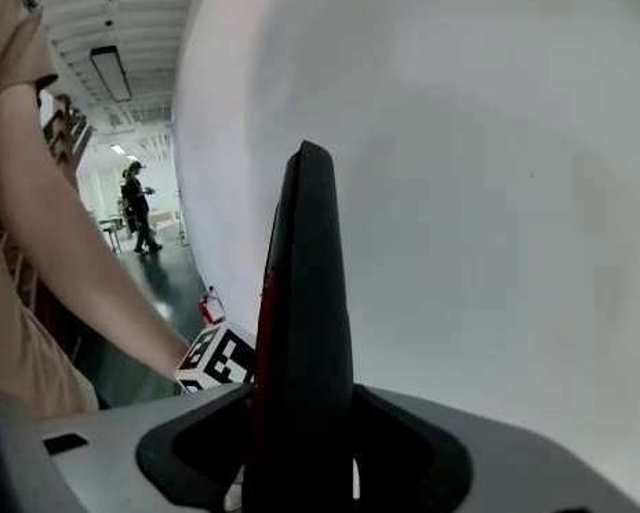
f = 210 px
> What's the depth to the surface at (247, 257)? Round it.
0.54 meters
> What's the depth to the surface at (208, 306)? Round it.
1.31 meters
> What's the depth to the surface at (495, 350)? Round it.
0.11 meters
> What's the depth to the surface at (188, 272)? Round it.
2.56 meters
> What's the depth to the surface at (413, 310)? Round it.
0.17 meters
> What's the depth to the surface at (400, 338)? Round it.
0.18 meters
